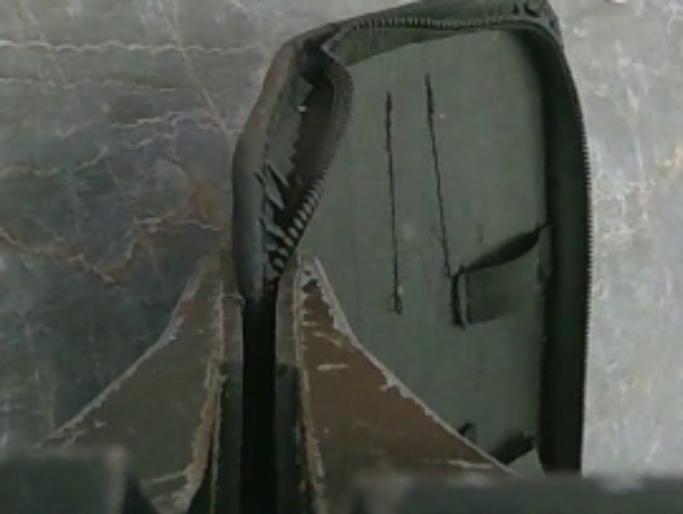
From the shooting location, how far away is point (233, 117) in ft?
0.869

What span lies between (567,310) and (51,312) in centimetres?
14.9

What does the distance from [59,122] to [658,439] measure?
36.2 centimetres

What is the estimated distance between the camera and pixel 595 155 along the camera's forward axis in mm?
458

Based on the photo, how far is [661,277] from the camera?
0.513 metres

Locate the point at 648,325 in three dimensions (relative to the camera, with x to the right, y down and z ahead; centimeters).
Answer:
(14.7, 3.2, 49.4)

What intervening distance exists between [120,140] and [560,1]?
27.6cm

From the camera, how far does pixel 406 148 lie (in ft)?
0.750

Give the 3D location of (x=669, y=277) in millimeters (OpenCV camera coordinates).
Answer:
(167, 9, 524)

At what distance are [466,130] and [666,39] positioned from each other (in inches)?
14.12

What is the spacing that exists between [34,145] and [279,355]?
4.90 inches

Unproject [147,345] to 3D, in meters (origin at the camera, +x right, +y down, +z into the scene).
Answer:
(-0.046, 0.021, 0.235)

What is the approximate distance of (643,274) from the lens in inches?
19.46

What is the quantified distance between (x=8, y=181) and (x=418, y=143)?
0.306ft

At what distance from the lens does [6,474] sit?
0.112 ft

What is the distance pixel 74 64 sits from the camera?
22.1 cm

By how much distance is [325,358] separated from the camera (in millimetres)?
105

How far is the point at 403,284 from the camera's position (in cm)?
23.4
